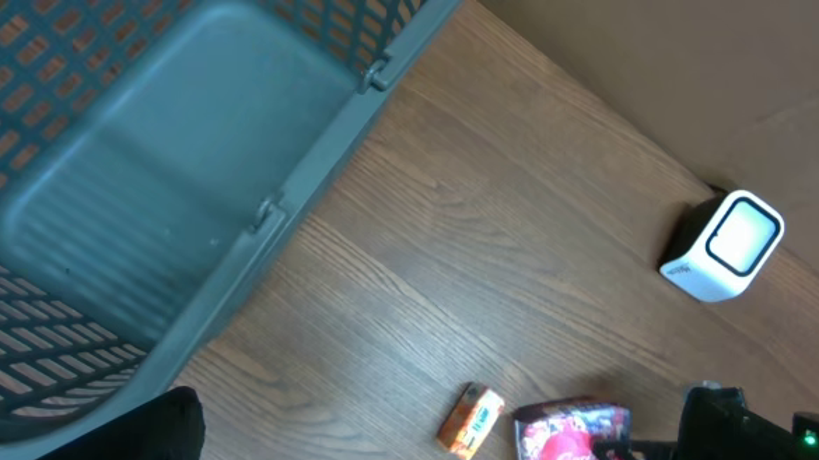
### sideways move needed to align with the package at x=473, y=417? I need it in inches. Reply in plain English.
Relative to the jaws, the side-to-side position of the package at x=473, y=417 is 1.6 inches to the right.

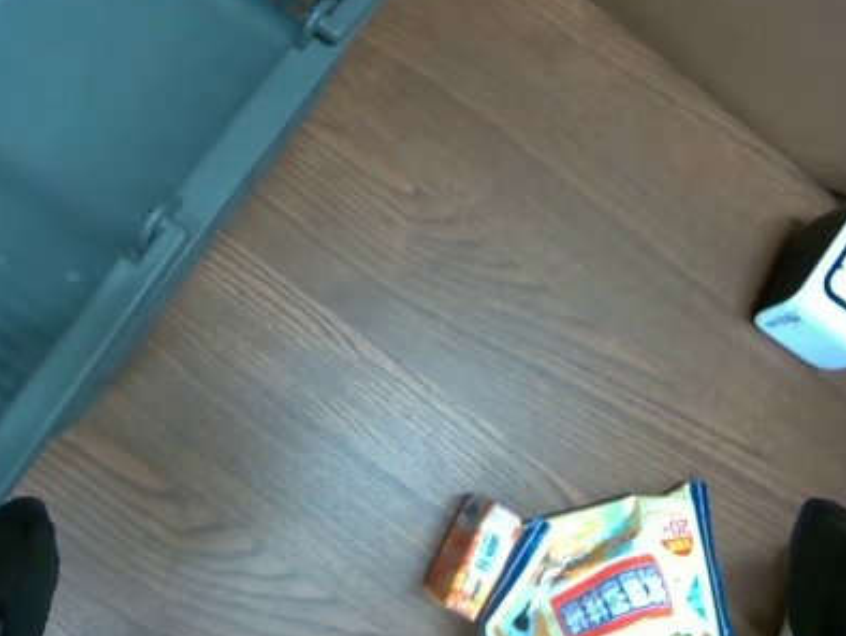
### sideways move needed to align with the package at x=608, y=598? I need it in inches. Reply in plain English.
Relative to the jaws, the side-to-side position of the package at x=608, y=598 is 5.4 inches to the right.

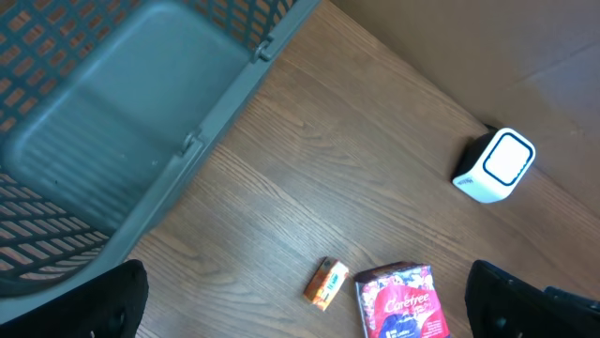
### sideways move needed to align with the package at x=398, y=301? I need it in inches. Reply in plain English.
Relative to the jaws, the side-to-side position of the package at x=398, y=301 is 6.0 inches to the right.

